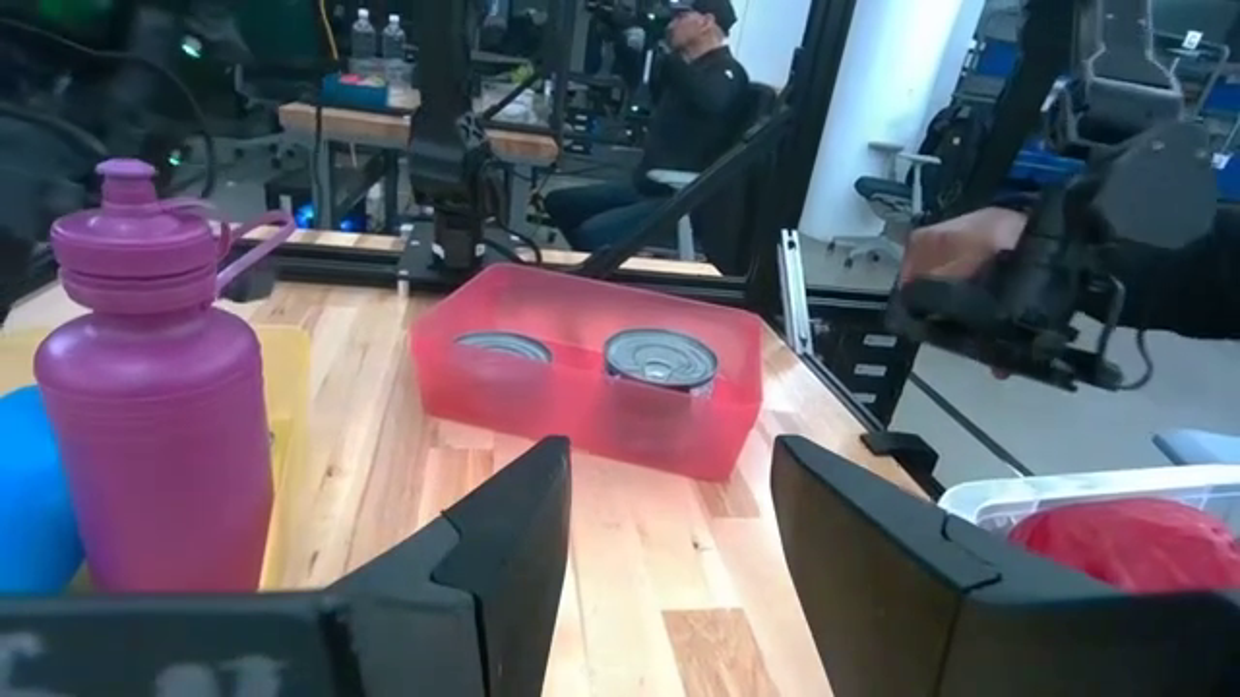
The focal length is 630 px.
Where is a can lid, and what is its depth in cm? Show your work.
Position in the image: (655, 357)
Edges: (605, 348), (717, 366)
Size in the image = √((717 - 605)² + (366 - 348)²) = 113 px
Actual size ≈ 8.4 cm
Distance = focal length · actual size / size in the image = 630 · 8.4 / 113 = 46.8 cm
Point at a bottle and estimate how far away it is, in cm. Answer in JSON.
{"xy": [148, 366], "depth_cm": 21.3}
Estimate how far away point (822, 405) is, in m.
0.580
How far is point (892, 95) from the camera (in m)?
3.629
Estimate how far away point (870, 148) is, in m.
3.739
